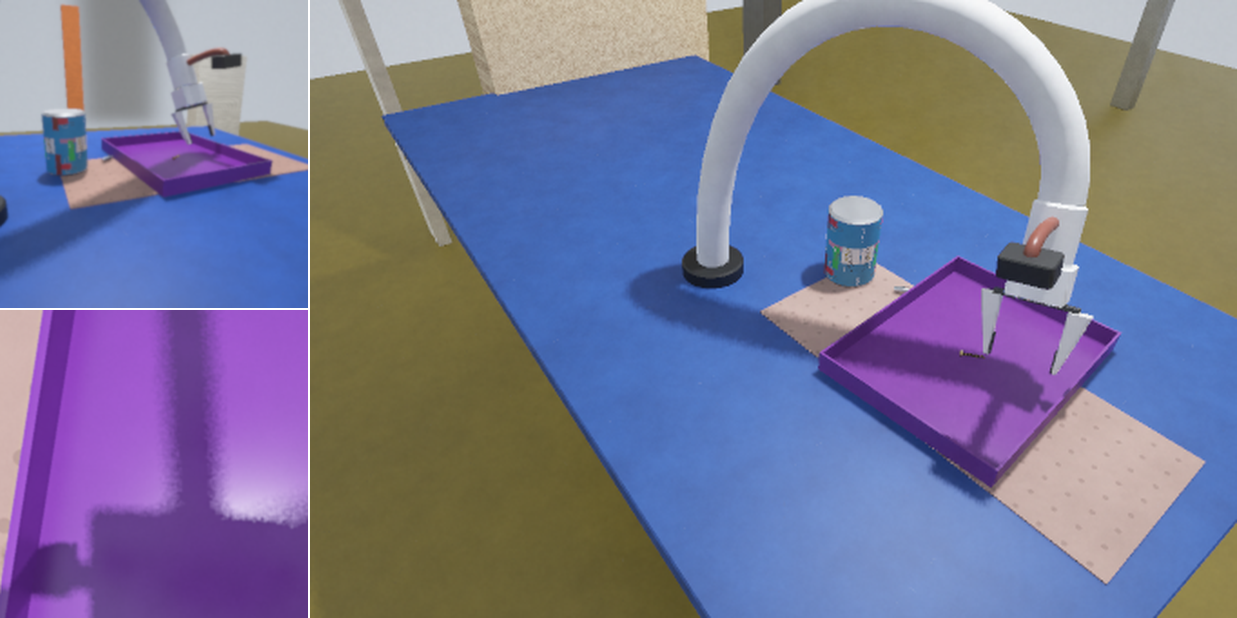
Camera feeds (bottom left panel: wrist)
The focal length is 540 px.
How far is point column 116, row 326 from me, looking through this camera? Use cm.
18.5 cm
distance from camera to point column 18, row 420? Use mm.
195 mm
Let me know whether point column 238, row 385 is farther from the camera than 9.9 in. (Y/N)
N
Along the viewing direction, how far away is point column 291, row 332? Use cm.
17.8 cm
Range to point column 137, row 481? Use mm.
188 mm
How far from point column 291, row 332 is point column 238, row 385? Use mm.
25 mm
